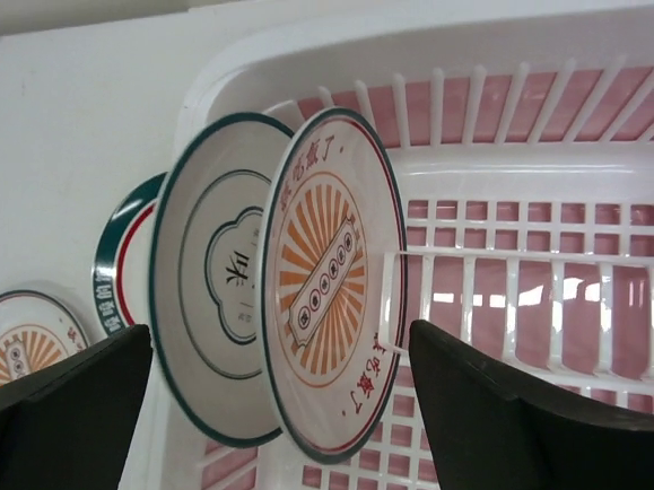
Q: Quick check: fingertips to the pink plastic dish rack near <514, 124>, along the approach axis, how far? No need to be exact.
A: The approach-axis offset between the TCP and the pink plastic dish rack is 16 cm.
Q: How far would my fingertips travel in a straight line to get to the white orange-sunburst plate near <333, 213>? No need to be exact.
A: Right now, the white orange-sunburst plate near <333, 213> is 11 cm from the gripper tips.
Q: Do we move right or left to line up with the pink plastic dish rack?
A: To grasp the pink plastic dish rack, the jaws have to slide right.
